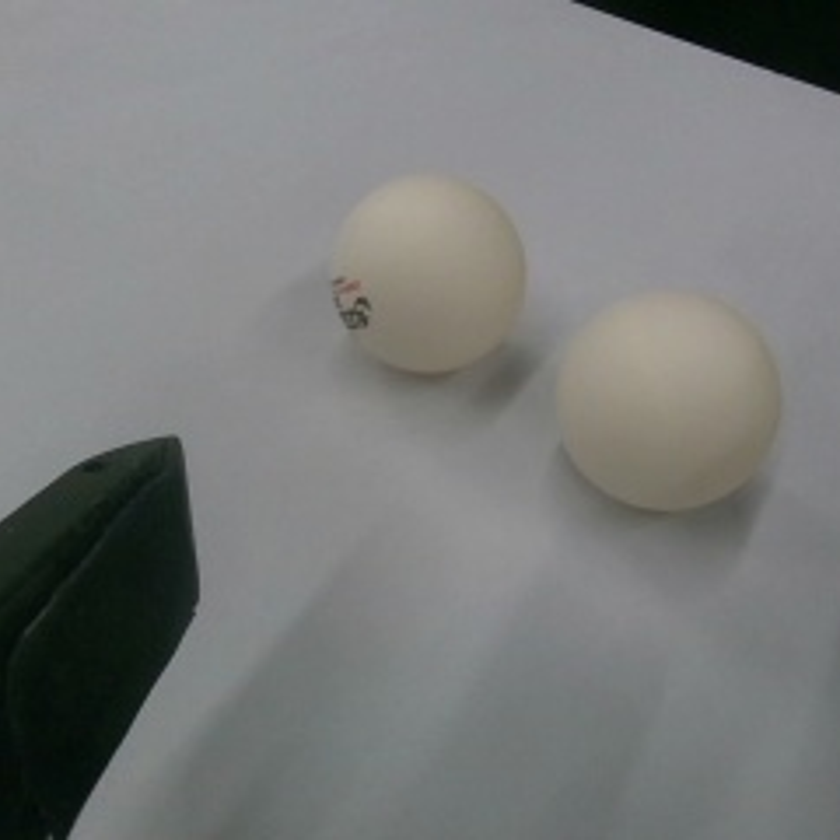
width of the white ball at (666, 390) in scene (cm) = 4
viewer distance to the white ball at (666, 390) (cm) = 12
